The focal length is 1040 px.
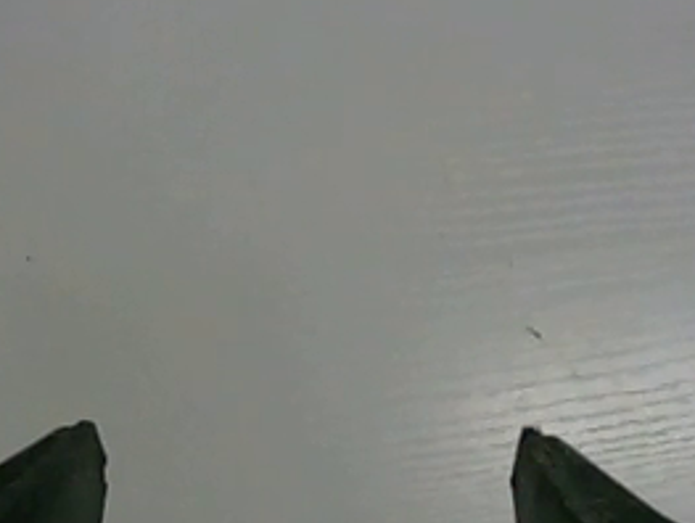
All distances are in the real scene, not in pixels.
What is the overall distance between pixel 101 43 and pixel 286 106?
5.4cm

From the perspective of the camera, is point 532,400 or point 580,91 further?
point 580,91

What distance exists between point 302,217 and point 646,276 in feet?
0.306

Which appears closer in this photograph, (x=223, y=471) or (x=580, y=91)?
(x=223, y=471)

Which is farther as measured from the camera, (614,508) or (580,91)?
(580,91)

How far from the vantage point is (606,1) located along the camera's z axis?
29.7 cm

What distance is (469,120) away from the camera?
0.940ft

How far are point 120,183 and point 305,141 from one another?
51 millimetres

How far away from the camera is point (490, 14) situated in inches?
11.60

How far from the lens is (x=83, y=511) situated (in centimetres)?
14.1

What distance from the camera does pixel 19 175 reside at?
279 mm

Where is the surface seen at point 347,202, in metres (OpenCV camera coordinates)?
(0.000, -0.016, 0.280)

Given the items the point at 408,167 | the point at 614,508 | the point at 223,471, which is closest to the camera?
the point at 614,508

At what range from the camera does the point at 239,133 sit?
11.18 inches

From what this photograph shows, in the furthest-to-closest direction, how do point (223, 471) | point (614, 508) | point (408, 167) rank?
point (408, 167), point (223, 471), point (614, 508)

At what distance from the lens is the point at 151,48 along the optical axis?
0.289m

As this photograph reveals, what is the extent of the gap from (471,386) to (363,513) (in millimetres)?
43

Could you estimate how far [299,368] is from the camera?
26.8 cm

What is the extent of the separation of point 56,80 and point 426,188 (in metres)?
0.105

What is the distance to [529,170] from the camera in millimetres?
283

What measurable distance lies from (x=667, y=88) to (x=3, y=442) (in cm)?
20.2

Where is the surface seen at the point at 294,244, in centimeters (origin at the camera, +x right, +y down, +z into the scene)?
(-1.4, -0.4, 27.7)

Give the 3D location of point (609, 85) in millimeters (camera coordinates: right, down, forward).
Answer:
(73, -49, 290)
